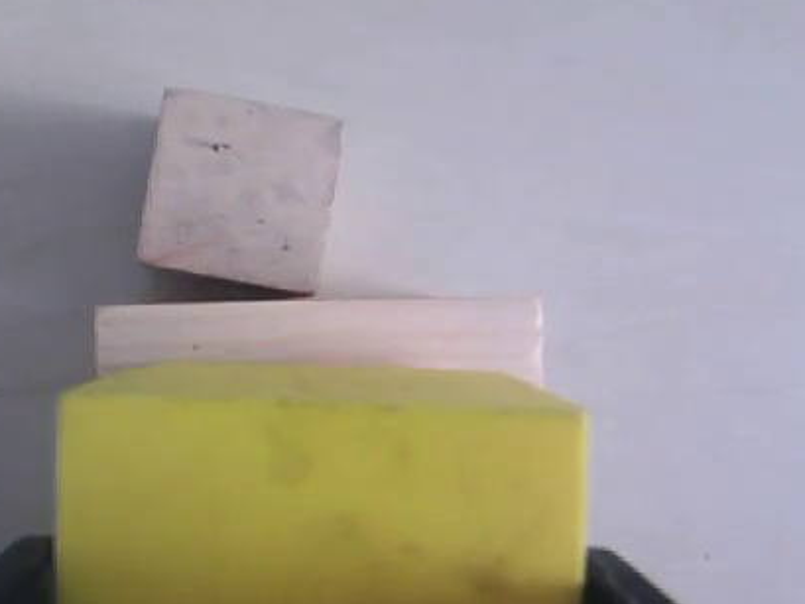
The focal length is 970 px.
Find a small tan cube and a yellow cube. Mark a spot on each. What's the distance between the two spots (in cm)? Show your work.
Small tan cube: pixel (243, 183), depth ~ 20.6 cm
Yellow cube: pixel (321, 565), depth ~ 10.1 cm
Difference in the image plane ~ 6.1 cm
Depth difference = 20.6 - 10.1 = 10.5 cm
Distance = sqrt(difference in the image plane**2 + depth difference**2) = sqrt(6.1**2 + 10.5**2) = 12.1 cm
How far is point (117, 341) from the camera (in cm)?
16.8
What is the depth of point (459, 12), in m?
0.247
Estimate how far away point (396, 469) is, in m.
0.101
